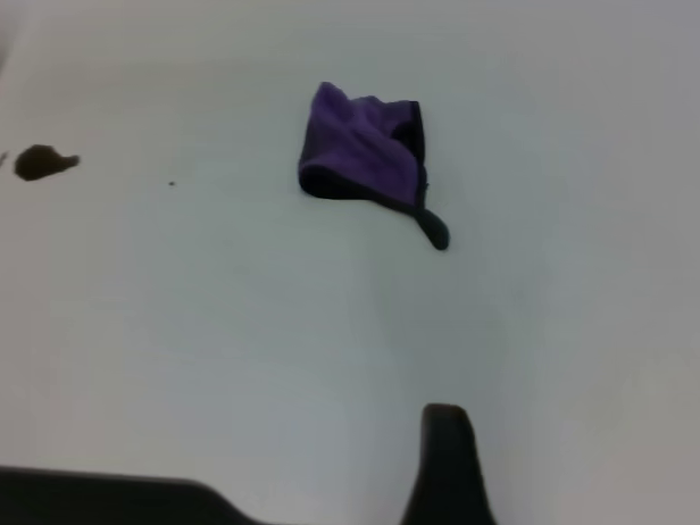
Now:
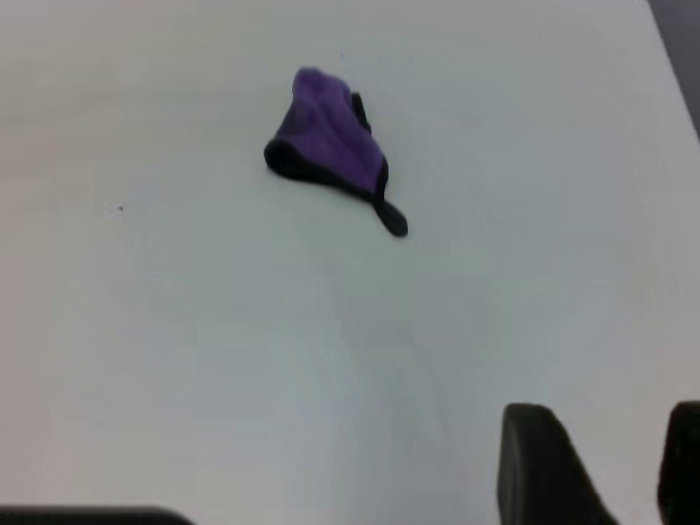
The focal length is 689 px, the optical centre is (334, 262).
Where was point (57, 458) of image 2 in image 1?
[101, 433]
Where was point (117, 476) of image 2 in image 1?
[158, 454]
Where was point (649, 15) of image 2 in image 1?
out of view
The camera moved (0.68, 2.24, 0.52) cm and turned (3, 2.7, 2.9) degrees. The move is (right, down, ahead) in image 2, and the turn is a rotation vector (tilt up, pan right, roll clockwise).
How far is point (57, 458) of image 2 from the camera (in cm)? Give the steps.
Match in image 1: (101, 433)
Lens distortion: small
Without the rotation = (101, 433) rotated by (-3, -2.7, -2.9) degrees = (71, 488)
Parallax in y = 488 − 458 = 30 px
Pixels from centre = 488 − 262 = 226 px
Depth = (focal length × move down − pixels from centre × move ahead) ÷ parallax = (689 × 2.24 − 226 × 0.52) ÷ 30 = (1543.36 − 117.52) ÷ 30 = 1425.84 ÷ 30 = 47.5 cm
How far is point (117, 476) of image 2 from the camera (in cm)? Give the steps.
Match in image 1: (158, 454)
Lens distortion: small
Without the rotation = (158, 454) rotated by (-3, -2.7, -2.9) degrees = (131, 506)
Parallax in y = 506 − 476 = 30 px
Pixels from centre = 506 − 262 = 244 px
Depth = (focal length × move down − pixels from centre × move ahead) ÷ parallax = (689 × 2.24 − 244 × 0.52) ÷ 30 = (1543.36 − 126.88) ÷ 30 = 1416.48 ÷ 30 = 47.2 cm
